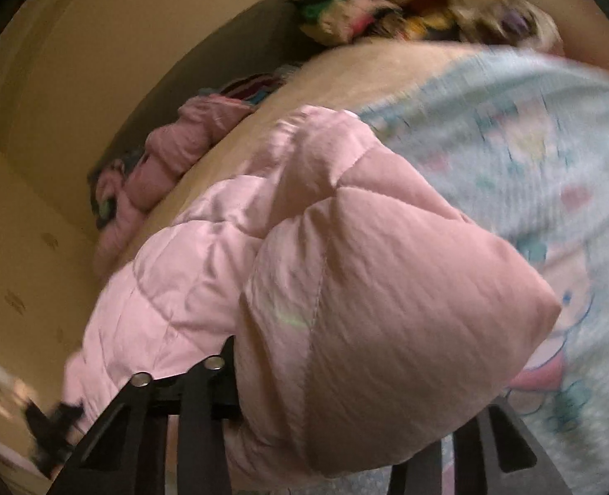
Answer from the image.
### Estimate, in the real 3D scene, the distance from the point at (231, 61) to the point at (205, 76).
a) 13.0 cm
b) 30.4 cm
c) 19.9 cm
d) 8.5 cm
c

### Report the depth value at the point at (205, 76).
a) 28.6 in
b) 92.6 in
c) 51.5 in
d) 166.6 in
c

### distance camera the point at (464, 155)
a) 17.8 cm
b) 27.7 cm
a

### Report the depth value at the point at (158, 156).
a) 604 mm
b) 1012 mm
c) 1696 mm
b

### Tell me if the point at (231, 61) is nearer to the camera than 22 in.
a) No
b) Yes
a

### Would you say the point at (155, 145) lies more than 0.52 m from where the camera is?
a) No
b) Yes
b

